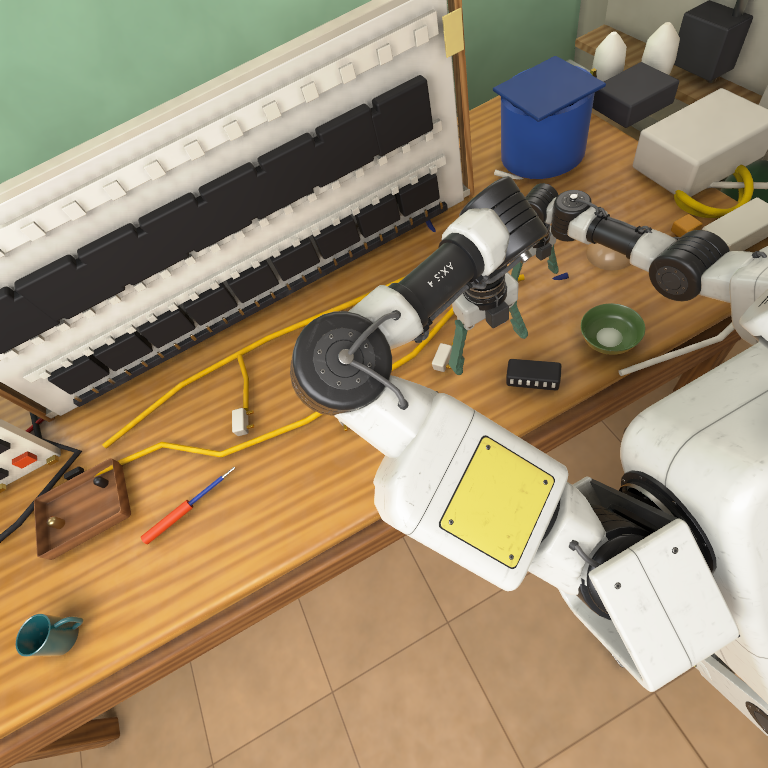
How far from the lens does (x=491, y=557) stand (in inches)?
19.00

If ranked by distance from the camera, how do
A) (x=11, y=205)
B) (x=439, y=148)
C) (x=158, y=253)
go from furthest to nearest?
(x=439, y=148), (x=158, y=253), (x=11, y=205)

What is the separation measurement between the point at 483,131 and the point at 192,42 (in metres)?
1.248

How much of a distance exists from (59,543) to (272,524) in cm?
61.1

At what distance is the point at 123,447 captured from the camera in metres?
1.414

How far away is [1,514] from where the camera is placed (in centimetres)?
138.7

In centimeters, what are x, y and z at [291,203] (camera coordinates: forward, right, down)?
(133.0, -25.7, -50.1)

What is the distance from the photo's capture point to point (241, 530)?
1.204 m

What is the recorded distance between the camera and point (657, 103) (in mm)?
1617

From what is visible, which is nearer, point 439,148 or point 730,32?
point 439,148

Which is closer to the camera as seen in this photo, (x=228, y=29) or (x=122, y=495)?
(x=122, y=495)

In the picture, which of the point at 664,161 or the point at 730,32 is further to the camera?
the point at 730,32

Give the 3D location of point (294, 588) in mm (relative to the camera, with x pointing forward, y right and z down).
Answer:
(1174, -219, 501)

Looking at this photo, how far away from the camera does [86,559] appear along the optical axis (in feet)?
4.119

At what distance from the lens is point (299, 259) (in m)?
1.453

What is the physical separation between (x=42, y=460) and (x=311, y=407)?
1.305 metres

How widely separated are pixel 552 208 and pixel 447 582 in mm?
1282

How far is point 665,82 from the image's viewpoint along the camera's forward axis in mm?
1597

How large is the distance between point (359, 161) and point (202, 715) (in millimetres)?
1878

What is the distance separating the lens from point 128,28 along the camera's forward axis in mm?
1837

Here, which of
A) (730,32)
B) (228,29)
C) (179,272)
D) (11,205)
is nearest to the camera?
(11,205)

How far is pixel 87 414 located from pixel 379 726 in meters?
1.362

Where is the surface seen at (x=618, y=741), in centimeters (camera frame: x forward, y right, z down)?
(139.8, 68.4, 104.2)
